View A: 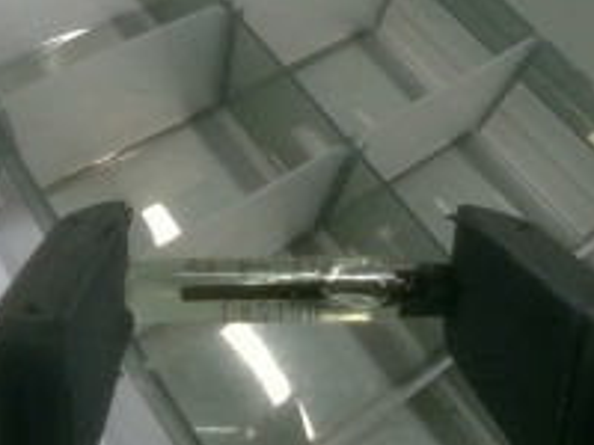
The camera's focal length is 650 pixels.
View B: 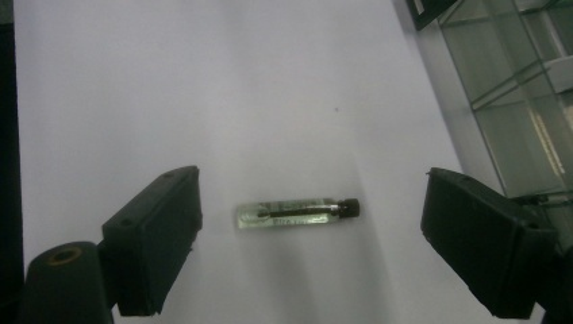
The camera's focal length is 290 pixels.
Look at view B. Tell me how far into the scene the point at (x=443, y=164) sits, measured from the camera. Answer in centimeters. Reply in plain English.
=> Roughly 14.0 cm.
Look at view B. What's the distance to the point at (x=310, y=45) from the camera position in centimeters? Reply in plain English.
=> Estimated at 14.9 cm.
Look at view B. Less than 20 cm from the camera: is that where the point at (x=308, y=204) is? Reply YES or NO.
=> YES.
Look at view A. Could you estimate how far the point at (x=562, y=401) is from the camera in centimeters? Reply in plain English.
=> Around 7.1 cm.
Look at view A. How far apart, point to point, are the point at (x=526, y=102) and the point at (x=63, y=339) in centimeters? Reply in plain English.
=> Close to 18.4 cm.
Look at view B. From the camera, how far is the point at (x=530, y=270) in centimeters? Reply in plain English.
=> 6.0 cm or so.
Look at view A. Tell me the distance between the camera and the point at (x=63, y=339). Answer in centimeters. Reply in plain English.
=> Somewhere near 6.3 cm.
